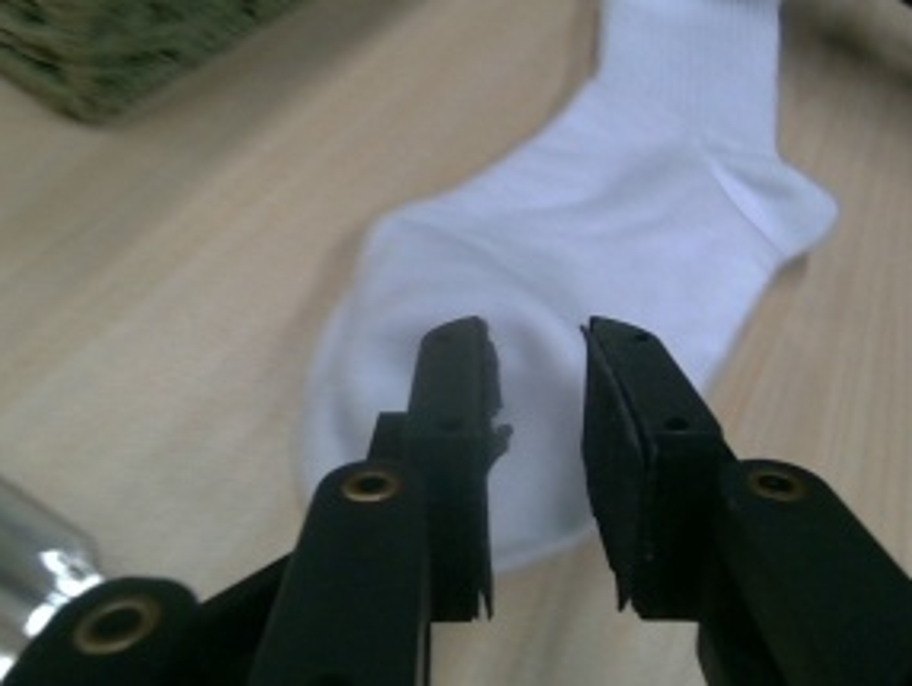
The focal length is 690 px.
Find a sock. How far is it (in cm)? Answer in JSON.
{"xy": [636, 221], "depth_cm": 19.8}
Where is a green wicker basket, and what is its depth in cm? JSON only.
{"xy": [90, 20], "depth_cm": 14.1}
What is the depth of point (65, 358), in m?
0.130
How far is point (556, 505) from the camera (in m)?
0.127
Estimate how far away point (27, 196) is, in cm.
14.5
